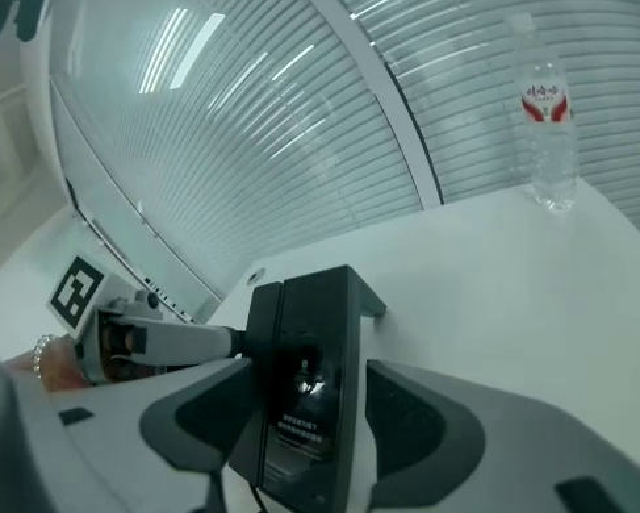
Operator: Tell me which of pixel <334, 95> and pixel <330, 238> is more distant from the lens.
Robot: Pixel <330, 238>, by depth.
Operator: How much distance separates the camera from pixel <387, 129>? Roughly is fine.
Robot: Somewhere near 12 inches.
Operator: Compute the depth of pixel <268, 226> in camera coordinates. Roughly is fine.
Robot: Somewhere near 22 inches.
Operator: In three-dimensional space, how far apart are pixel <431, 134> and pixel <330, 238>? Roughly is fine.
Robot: Roughly 11 inches.
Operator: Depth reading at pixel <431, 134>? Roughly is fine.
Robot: Its depth is about 11 inches.
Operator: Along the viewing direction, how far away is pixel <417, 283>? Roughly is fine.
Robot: Close to 9 inches.
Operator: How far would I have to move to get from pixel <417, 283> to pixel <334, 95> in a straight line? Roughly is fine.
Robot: It comes to 13 inches.
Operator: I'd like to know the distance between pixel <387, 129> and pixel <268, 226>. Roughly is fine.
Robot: Somewhere around 15 inches.
